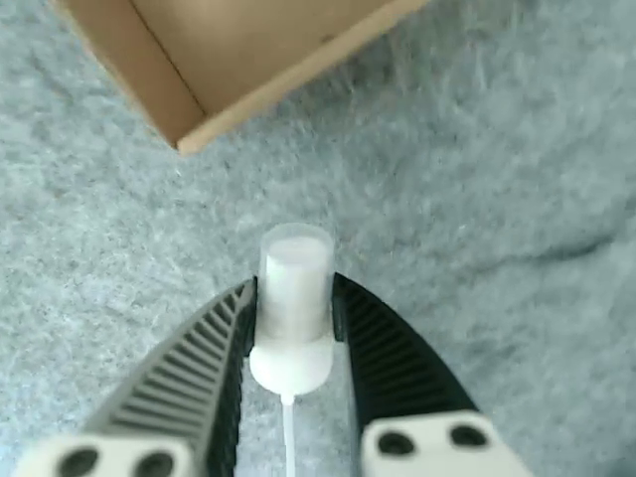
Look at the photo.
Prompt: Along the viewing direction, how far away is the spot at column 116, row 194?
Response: Maybe 18.9 centimetres.

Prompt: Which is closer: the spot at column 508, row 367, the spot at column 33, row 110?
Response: The closer one is the spot at column 33, row 110.

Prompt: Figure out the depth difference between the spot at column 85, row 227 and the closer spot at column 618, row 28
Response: Something like 3.8 centimetres.

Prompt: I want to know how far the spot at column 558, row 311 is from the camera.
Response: Depth: 20.7 centimetres.

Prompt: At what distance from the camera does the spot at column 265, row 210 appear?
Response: The camera is 19.0 centimetres from the spot at column 265, row 210.

